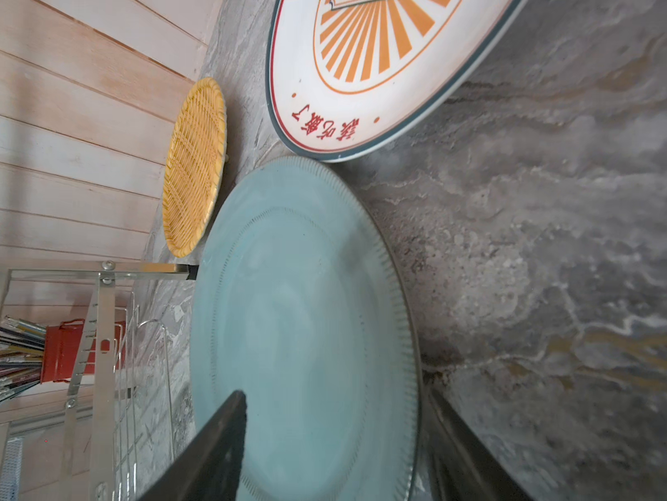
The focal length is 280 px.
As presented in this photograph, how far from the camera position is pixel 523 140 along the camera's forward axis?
0.10 metres

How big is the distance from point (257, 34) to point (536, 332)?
1.006 feet

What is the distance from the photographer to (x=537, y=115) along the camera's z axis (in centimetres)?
9.8

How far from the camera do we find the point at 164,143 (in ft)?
1.44

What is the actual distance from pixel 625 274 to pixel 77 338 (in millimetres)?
719

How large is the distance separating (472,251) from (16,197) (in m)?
0.60

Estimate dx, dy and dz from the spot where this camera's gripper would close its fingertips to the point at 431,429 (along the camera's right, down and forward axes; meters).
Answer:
(0.031, 0.002, -0.009)

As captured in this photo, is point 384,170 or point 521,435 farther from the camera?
point 384,170

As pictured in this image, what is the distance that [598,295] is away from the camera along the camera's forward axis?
8.3 centimetres

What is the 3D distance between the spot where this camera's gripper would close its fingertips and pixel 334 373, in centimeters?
4.8

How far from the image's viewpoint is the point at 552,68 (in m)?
0.10

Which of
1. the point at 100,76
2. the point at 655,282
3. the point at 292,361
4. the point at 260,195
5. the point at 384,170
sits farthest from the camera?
the point at 100,76

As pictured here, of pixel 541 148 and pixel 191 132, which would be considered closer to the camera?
pixel 541 148

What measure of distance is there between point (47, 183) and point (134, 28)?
251 mm

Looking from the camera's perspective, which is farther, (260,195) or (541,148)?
(260,195)

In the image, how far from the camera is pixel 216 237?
0.755 ft

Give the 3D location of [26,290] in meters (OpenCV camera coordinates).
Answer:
(-0.561, 0.069, 0.509)

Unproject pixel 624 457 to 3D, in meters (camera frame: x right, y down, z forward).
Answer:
(0.080, 0.053, 0.078)

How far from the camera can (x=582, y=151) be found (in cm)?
8.8

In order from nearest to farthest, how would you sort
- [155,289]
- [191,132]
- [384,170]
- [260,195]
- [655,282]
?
1. [655,282]
2. [384,170]
3. [260,195]
4. [191,132]
5. [155,289]

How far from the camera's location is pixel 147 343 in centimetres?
43.8

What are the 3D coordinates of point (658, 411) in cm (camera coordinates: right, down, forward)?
(8.5, 3.9, 7.4)

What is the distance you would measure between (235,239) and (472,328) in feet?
0.56

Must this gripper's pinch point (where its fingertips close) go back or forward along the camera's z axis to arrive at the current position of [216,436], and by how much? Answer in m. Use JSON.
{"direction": "back", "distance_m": 0.025}

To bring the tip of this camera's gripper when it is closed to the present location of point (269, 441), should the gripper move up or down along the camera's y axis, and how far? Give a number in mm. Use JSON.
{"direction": "down", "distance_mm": 62}

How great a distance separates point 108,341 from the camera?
234 millimetres

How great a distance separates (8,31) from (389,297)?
19.16 inches
